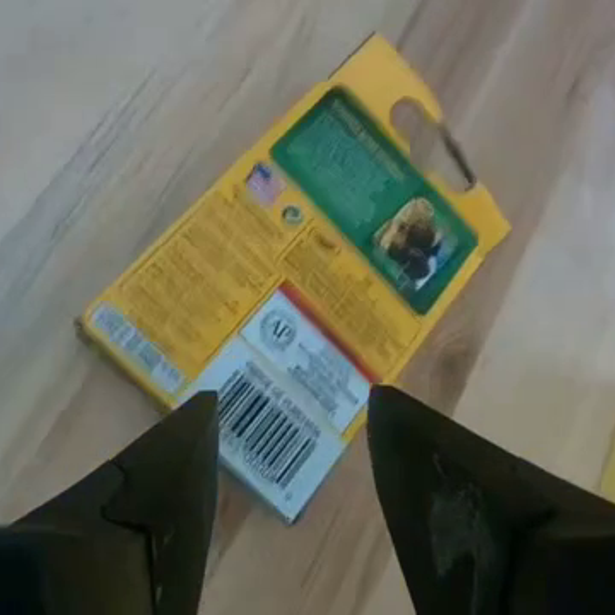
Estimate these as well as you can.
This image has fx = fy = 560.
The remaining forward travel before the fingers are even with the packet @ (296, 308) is 0.04 m.
